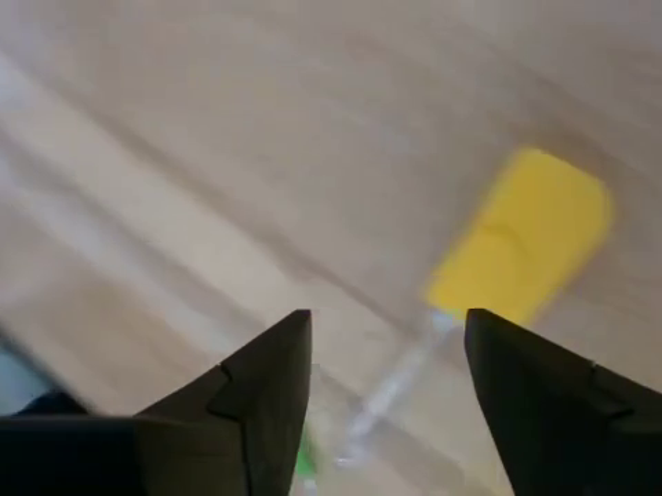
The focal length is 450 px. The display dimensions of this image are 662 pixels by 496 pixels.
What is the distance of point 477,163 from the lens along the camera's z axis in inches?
4.85

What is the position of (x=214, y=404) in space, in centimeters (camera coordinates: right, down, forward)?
(-1.6, 2.1, 6.1)

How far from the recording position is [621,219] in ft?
0.37

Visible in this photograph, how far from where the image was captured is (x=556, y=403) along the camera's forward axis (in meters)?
0.07

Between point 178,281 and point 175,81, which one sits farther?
point 178,281

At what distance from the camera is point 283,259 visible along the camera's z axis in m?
0.17

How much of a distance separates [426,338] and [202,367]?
126 mm

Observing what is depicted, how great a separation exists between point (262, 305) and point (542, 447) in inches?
5.25

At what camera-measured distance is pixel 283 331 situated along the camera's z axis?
90mm

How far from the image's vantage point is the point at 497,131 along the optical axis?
0.12m

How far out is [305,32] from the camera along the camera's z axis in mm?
127

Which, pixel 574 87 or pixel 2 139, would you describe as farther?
pixel 2 139

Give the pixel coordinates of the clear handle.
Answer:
(386,390)

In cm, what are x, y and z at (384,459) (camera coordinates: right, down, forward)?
(2.4, 9.7, 20.2)

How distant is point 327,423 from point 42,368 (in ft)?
0.78

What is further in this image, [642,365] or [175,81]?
[175,81]

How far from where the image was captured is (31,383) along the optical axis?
34.7 cm
